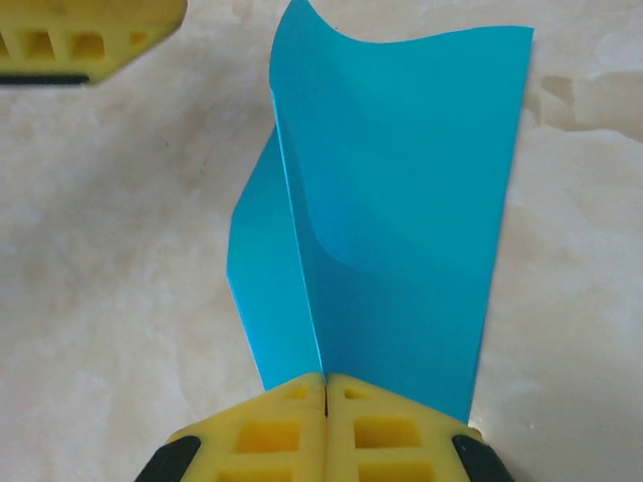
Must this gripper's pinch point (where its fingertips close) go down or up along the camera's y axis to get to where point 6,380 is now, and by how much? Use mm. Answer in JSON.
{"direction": "down", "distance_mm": 24}

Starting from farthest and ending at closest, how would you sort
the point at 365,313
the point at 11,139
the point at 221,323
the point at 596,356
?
the point at 11,139 > the point at 221,323 > the point at 365,313 > the point at 596,356

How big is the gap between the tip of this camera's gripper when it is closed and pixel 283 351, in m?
0.034

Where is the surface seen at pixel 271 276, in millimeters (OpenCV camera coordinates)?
(-18, 11, 140)

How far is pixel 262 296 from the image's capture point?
5.42 inches

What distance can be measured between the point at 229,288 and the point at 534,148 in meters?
0.113

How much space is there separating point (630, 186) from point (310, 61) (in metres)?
0.121

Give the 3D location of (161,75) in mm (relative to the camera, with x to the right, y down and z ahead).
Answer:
(-100, -106, 245)

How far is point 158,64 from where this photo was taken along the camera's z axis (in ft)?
0.832

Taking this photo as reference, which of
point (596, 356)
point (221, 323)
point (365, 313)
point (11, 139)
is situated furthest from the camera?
point (11, 139)

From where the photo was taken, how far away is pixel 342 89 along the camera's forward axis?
0.507 ft

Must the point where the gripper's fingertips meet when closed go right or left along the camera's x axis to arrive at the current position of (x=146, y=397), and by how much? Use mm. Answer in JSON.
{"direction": "left", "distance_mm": 63}

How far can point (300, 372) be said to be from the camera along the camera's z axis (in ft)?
0.391

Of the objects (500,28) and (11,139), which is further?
(11,139)

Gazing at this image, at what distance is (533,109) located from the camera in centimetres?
12.8

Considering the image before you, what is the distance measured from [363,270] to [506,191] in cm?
5.0

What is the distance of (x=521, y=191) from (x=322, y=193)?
0.064m

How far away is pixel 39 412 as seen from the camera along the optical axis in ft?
0.512

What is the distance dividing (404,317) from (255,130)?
114mm

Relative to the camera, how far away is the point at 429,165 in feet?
0.430

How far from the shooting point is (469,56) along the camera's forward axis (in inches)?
5.65

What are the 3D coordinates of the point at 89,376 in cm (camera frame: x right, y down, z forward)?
(-9.1, 5.2, 15.4)

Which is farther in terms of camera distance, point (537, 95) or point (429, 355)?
point (537, 95)

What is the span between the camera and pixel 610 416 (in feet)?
0.283

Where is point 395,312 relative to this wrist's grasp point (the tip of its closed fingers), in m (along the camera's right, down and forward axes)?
(0.021, -0.016, 0.022)

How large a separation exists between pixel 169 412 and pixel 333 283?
0.071m

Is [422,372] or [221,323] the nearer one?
[422,372]
